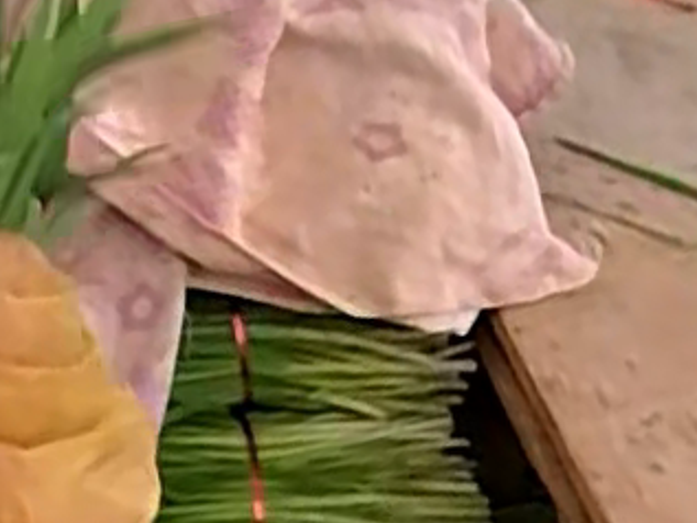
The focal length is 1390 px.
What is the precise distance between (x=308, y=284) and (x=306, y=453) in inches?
4.41

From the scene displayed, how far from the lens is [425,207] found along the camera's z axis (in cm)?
63.9

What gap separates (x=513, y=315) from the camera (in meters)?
0.657

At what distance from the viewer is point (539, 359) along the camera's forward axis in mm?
632

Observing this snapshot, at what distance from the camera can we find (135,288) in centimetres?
62.5

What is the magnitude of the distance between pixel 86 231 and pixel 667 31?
22.03 inches

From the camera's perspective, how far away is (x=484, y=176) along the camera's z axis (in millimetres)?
644

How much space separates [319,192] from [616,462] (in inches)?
7.26

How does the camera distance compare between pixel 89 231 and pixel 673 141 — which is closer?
pixel 89 231

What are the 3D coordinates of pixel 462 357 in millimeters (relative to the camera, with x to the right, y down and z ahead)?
(56, 47, 688)

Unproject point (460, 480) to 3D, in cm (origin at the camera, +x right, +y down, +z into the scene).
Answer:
(5.7, 11.1, 70.4)

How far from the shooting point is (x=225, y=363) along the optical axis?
683 mm

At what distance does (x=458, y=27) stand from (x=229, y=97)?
130 millimetres

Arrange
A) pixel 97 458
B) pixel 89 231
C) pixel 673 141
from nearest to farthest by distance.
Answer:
pixel 97 458 < pixel 89 231 < pixel 673 141

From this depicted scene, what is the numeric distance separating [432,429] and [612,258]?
127 mm

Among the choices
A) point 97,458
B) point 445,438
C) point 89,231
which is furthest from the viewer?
point 445,438

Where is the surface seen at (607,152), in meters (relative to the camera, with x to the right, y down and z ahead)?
(0.154, -0.064, 0.830)

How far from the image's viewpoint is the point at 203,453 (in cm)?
69.0

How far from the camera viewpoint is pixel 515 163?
0.646 metres

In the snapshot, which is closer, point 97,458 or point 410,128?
point 97,458

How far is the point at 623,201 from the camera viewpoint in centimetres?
77.1

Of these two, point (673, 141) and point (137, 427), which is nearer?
point (137, 427)

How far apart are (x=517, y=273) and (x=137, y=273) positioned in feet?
0.583
